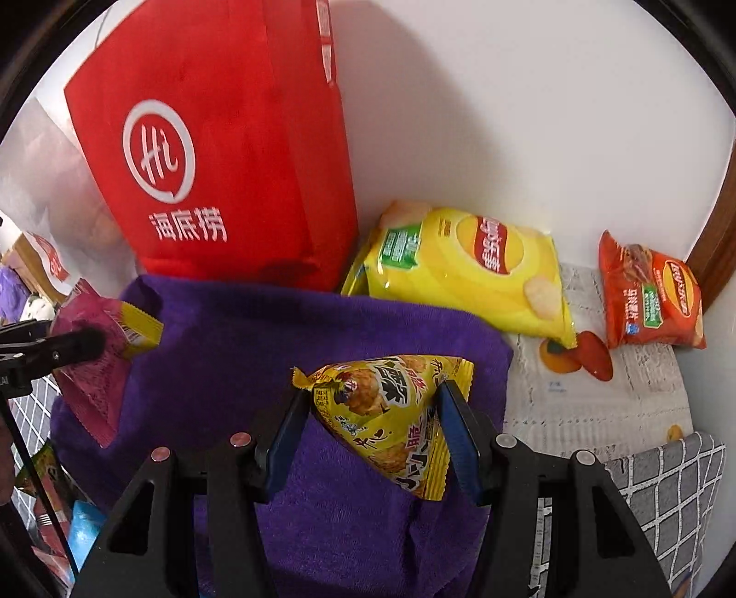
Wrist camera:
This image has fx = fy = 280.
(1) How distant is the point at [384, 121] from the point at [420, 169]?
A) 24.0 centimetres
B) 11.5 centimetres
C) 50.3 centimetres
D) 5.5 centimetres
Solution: D)
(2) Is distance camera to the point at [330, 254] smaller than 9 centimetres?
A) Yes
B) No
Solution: B)
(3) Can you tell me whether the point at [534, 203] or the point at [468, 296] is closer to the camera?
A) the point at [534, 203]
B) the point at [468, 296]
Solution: B)
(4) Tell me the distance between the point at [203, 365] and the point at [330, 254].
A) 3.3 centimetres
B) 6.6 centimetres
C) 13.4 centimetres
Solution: C)
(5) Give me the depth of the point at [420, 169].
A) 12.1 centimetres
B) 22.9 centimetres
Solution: B)
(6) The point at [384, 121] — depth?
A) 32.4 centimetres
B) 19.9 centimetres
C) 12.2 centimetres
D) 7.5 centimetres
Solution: B)
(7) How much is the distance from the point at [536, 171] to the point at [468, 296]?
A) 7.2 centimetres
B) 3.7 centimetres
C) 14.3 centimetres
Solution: C)
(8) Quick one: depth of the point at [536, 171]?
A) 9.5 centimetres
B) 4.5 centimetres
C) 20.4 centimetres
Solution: C)
